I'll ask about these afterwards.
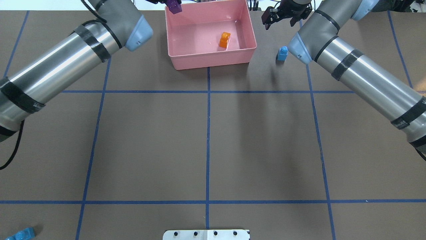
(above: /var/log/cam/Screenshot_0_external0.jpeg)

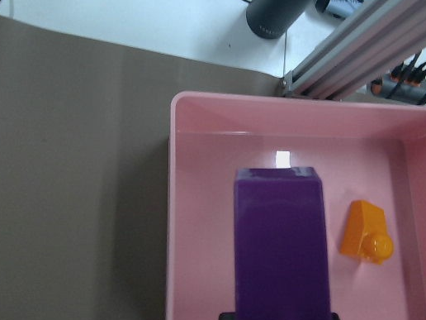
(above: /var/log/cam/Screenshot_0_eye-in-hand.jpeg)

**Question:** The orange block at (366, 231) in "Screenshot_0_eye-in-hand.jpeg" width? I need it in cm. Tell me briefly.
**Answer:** 5.5 centimeters, roughly.

